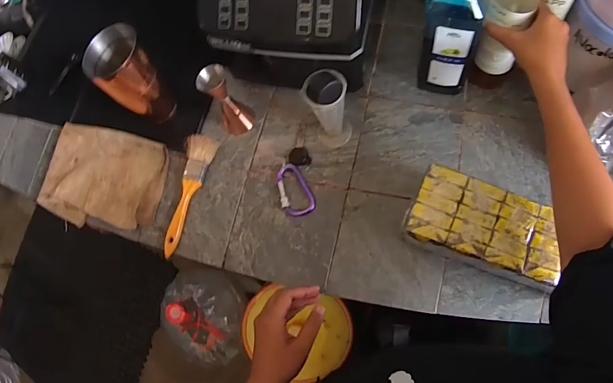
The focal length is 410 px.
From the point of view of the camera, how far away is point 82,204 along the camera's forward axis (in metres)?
0.618

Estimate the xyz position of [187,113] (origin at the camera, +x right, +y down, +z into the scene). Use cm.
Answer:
(-32.5, -20.5, 105.0)

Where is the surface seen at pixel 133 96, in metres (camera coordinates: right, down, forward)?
(-0.260, -0.134, 0.553)

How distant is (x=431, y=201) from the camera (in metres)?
0.468

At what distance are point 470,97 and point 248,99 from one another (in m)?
0.350

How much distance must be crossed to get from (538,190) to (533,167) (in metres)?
0.035

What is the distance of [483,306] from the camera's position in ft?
1.602

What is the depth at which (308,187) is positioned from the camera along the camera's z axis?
1.871 ft

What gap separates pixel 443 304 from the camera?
0.499 metres

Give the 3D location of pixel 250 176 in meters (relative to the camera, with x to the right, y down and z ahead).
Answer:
(-0.082, -0.021, 0.593)

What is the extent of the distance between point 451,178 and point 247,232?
11.22 inches

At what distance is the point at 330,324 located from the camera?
102.4 cm

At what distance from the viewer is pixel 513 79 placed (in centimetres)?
56.6

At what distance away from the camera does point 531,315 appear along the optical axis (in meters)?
0.474

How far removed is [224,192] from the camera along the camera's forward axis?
1.940 ft
